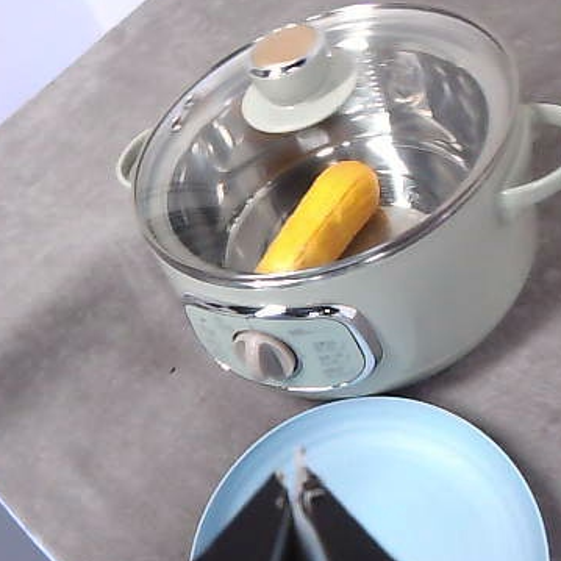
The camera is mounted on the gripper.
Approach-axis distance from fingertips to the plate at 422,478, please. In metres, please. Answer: The plate at 422,478: 0.246 m.
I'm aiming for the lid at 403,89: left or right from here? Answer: For the lid at 403,89, it's right.
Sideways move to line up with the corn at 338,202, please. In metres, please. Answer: Something like 0.030 m right.
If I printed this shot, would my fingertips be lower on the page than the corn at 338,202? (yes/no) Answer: Yes.
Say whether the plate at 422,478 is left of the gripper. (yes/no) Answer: No.
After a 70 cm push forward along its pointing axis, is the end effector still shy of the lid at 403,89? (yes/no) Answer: No.
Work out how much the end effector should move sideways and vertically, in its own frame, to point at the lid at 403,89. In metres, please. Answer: The gripper should go 0.076 m right and 0.065 m up.
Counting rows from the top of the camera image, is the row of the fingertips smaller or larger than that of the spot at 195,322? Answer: The row number is larger for the fingertips.
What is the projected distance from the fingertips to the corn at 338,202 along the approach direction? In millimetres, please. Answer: Roughly 351 mm.
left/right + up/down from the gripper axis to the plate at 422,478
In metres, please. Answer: Shift 0.077 m right and 0.148 m down.
